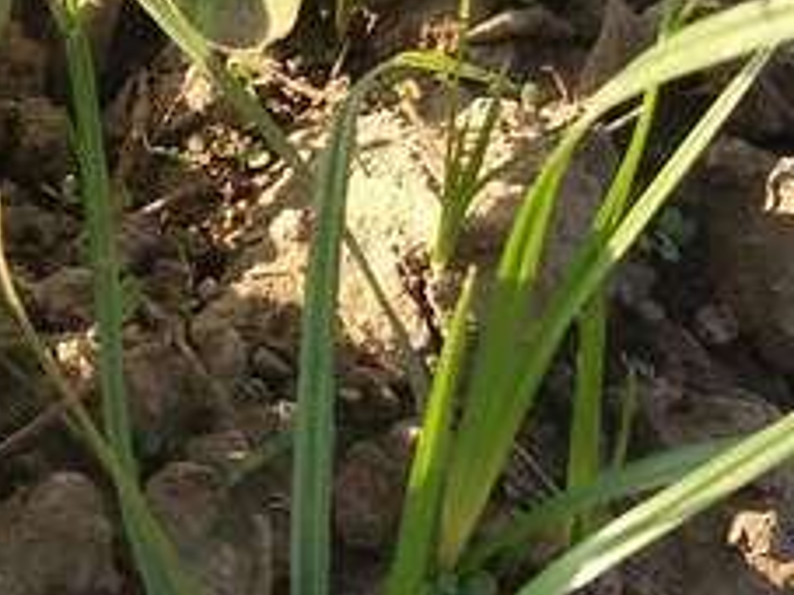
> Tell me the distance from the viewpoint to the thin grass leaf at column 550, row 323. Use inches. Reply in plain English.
The camera is 29.8 inches from the thin grass leaf at column 550, row 323.
